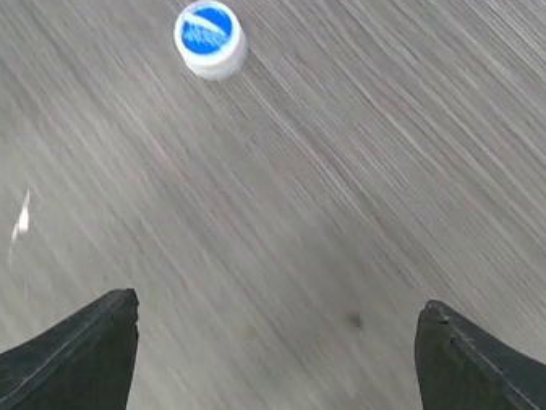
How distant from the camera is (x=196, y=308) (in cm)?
27.7

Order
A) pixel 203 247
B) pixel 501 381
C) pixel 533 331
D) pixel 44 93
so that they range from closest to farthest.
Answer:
1. pixel 501 381
2. pixel 533 331
3. pixel 203 247
4. pixel 44 93

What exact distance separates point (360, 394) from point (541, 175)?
0.120m

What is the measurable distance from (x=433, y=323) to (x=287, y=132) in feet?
0.552

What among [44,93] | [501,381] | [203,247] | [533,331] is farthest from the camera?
[44,93]

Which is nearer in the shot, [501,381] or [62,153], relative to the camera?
[501,381]

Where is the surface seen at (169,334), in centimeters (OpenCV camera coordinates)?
(-4.5, 5.7, 27.6)

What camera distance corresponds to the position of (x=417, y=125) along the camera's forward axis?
279 mm

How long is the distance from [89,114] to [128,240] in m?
0.064

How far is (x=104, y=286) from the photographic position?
0.934ft

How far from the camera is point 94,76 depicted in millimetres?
305

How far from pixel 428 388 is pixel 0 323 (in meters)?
0.221

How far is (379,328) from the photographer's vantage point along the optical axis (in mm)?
264

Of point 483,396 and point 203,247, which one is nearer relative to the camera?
point 483,396

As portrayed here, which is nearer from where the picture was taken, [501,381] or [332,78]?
[501,381]

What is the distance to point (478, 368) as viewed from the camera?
99 mm

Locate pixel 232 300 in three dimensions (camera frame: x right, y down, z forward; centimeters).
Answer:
(-1.8, 4.2, 27.5)

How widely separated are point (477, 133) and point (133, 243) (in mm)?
159

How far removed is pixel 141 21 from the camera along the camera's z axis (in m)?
0.308

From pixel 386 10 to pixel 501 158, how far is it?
0.279 ft

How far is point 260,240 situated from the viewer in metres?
0.279

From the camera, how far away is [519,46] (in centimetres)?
28.0

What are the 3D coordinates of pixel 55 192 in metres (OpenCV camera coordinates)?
(-0.101, -0.006, 0.297)
